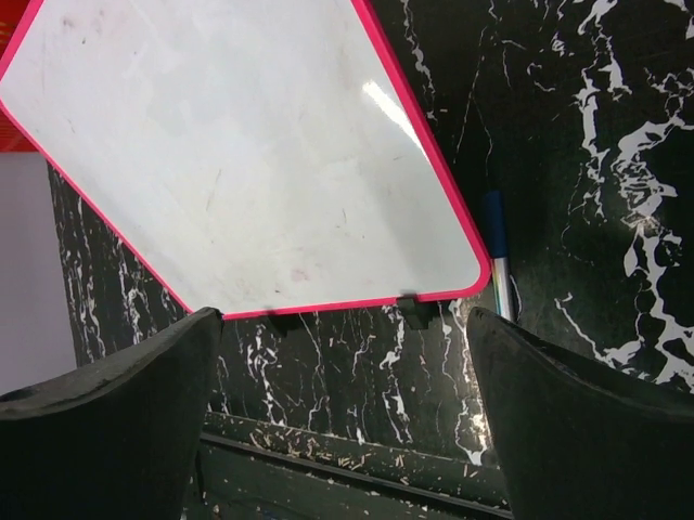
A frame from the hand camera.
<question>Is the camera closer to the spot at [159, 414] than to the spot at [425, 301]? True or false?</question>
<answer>True</answer>
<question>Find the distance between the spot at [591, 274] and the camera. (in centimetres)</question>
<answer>The spot at [591, 274] sits about 25.4 centimeters away.</answer>
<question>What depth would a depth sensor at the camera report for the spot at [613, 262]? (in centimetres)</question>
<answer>Approximately 24.7 centimeters.</answer>
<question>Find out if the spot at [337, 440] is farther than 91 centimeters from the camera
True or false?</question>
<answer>False</answer>
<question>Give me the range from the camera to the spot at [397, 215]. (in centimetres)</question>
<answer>Maybe 25.0 centimeters.</answer>
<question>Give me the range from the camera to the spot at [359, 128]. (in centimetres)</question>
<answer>Depth: 22.3 centimeters.</answer>
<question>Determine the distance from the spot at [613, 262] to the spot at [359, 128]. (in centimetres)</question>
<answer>Best guess: 16.7 centimeters.</answer>
